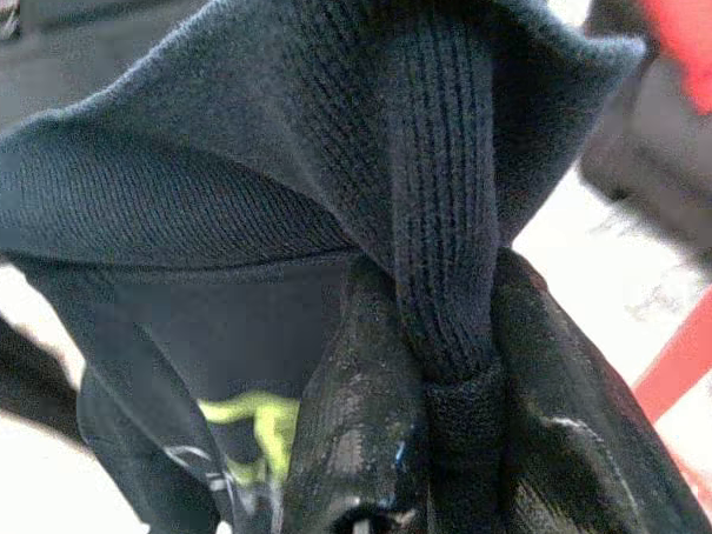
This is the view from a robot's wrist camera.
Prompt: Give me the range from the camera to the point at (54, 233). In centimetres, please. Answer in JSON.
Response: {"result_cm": 11.1}

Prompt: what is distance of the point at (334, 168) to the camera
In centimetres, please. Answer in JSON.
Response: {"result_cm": 6.4}

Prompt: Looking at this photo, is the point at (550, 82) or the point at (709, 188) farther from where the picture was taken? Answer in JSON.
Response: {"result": "point at (709, 188)"}

